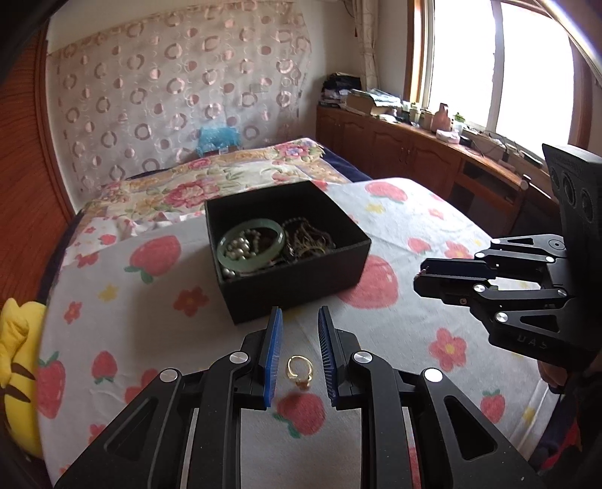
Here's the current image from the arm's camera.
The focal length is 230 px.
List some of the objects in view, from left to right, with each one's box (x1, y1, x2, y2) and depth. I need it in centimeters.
floral blanket: [62, 138, 349, 266]; 82.1 cm
blue plastic bag: [196, 127, 240, 156]; 169.3 cm
black box: [205, 181, 371, 323]; 17.9 cm
green jade bangle: [217, 218, 285, 273]; 20.5 cm
wooden cabinet: [316, 107, 339, 152]; 190.3 cm
wooden cabinet: [334, 113, 371, 175]; 174.9 cm
cardboard box: [346, 93, 397, 116]; 142.3 cm
wooden cabinet: [368, 125, 411, 179]; 143.0 cm
wooden cabinet: [410, 140, 462, 199]; 114.2 cm
pink bottle: [431, 103, 451, 133]; 114.8 cm

